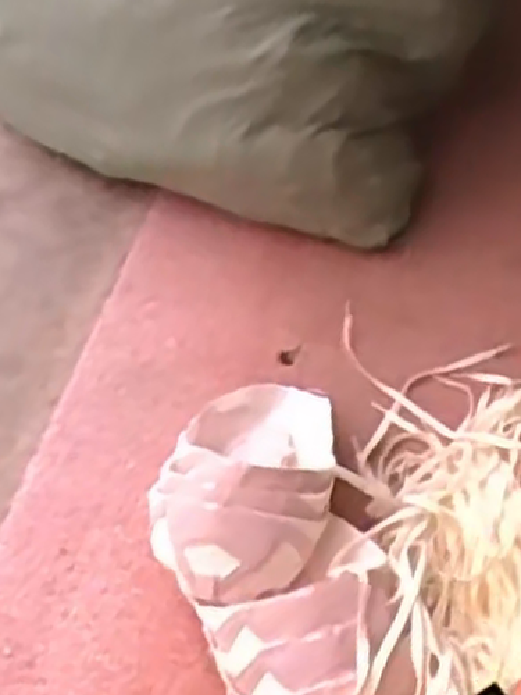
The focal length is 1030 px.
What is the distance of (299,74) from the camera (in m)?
1.098

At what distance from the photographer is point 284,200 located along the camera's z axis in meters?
1.175

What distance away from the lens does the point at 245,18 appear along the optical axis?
44.62 inches

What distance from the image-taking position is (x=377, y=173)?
3.831 feet

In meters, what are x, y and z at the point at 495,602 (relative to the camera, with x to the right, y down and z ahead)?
(0.204, 0.222, 0.899)

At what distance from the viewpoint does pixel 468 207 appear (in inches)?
49.55

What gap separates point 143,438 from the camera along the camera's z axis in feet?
3.564

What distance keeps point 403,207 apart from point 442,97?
0.441ft

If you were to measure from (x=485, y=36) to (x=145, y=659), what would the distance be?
76.7cm

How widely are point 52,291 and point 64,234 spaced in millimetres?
86

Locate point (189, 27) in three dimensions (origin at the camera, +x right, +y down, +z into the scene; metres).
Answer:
(-0.075, -0.340, 1.096)

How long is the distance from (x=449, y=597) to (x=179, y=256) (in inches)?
21.01

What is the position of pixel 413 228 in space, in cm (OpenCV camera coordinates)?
(18.3, -14.2, 123.4)

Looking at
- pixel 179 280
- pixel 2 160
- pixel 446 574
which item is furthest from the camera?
pixel 2 160

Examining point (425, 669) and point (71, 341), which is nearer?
point (425, 669)

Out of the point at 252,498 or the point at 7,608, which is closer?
the point at 252,498

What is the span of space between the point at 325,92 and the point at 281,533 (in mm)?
504

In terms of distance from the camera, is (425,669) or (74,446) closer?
(425,669)

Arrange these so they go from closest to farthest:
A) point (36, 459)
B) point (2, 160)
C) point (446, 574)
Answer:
point (446, 574)
point (36, 459)
point (2, 160)

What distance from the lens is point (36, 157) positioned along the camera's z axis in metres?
1.364

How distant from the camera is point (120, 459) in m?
1.065

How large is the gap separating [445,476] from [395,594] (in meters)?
0.214

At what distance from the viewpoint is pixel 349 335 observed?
44.46 inches
